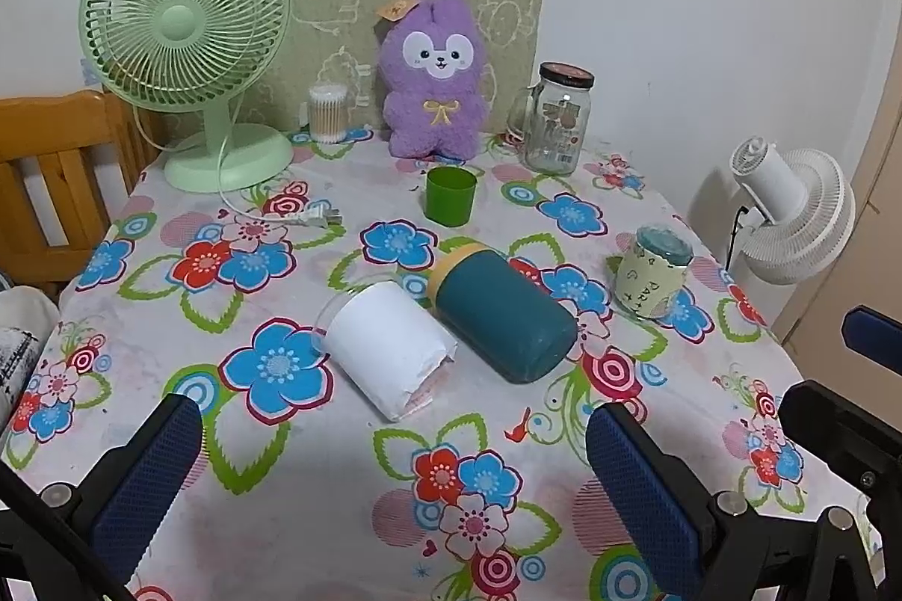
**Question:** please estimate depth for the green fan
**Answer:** 369 mm

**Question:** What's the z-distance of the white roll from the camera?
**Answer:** 274 mm

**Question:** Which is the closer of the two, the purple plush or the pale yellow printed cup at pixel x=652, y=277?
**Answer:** The pale yellow printed cup

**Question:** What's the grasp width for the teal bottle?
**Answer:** 67 mm

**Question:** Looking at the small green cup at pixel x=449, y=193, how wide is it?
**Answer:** 52 mm

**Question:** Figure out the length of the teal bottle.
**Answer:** 121 mm

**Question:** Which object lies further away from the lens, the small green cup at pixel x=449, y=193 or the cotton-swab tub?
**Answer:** The cotton-swab tub

